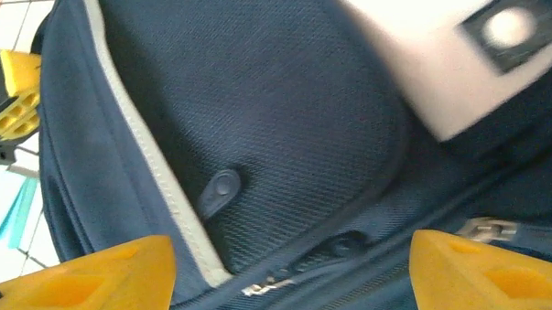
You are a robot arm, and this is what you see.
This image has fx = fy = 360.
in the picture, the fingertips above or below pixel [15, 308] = Above.
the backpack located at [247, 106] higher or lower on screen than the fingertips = Higher.
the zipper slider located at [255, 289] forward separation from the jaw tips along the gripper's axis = 24 millimeters.
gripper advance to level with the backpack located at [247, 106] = 64 millimeters.
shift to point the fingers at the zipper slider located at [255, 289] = Left: 12 millimeters / down: 45 millimeters.
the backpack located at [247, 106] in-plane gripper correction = Left: 16 millimeters / up: 12 millimeters.
